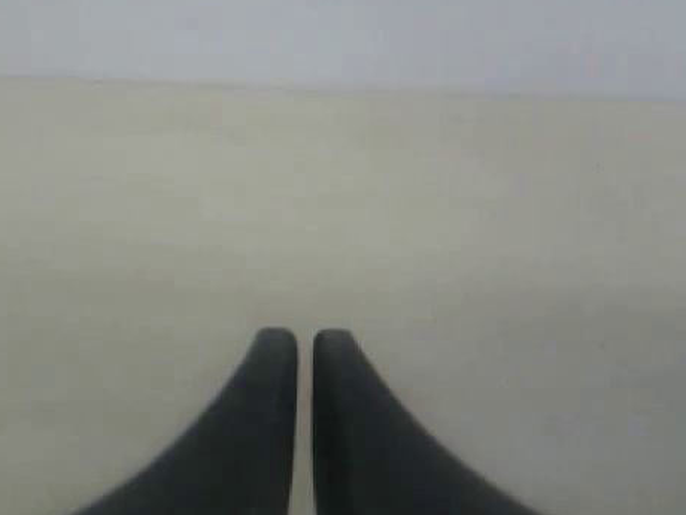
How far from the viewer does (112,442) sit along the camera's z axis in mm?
339

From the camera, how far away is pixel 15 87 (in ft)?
2.094

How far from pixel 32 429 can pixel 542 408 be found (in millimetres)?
245

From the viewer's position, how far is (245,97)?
0.655 metres

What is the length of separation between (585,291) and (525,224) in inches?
2.95

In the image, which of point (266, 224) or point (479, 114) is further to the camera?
point (479, 114)

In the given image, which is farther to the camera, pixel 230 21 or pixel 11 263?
pixel 230 21

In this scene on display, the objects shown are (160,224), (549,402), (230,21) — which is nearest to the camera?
(549,402)

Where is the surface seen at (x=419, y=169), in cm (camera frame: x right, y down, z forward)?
(5.9, -6.8, 56.6)

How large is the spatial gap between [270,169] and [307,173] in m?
0.029

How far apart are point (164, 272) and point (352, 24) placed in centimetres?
31.5

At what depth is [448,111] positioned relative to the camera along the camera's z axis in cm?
65.8

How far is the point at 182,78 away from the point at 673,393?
478 mm

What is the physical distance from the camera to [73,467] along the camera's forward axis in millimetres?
326

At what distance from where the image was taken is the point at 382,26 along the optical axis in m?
0.644

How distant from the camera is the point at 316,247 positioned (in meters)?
0.475

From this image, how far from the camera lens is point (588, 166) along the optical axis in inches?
23.16

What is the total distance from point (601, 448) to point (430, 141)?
0.314 meters

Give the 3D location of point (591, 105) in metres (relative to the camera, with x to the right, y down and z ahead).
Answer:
(0.230, -0.142, 0.687)

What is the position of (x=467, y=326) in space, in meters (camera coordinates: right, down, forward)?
(0.070, 0.039, 0.423)

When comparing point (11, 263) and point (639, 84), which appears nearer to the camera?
point (11, 263)

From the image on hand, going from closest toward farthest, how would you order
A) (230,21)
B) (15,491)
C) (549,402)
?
(15,491)
(549,402)
(230,21)

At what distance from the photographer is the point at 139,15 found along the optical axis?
0.624 meters
